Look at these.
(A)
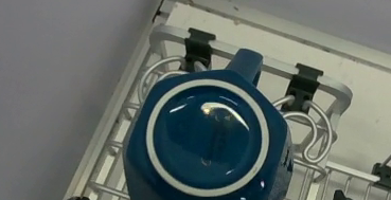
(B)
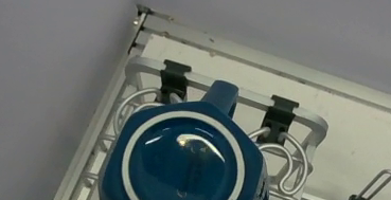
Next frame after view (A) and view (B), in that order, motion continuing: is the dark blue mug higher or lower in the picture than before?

Lower

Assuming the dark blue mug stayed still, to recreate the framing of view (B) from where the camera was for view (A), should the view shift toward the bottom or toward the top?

Toward the top

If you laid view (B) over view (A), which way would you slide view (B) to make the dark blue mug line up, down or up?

Up

